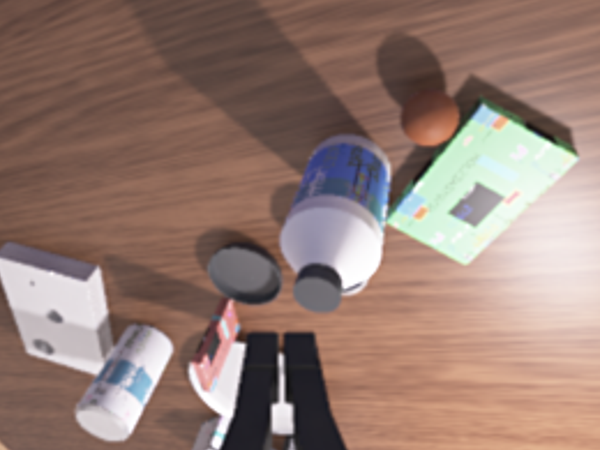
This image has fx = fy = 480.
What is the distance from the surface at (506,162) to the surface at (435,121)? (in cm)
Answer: 7.2
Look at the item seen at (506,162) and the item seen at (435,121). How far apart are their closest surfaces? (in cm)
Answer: 0.6
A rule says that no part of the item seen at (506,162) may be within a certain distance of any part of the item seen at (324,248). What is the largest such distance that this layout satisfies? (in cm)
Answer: 1.4
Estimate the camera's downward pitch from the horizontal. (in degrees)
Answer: 50
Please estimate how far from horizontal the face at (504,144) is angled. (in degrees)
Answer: 0
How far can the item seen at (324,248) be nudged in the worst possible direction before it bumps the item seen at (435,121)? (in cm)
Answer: 3.1
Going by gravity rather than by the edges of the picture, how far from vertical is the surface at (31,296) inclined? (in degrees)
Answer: 90
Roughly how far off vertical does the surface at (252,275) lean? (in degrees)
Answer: 90
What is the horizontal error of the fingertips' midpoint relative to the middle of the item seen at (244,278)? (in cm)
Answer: 24.9
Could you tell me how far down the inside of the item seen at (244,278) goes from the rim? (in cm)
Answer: 1.2
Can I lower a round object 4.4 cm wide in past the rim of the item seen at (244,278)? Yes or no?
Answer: yes
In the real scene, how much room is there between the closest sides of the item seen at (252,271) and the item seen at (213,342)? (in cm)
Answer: 1.8
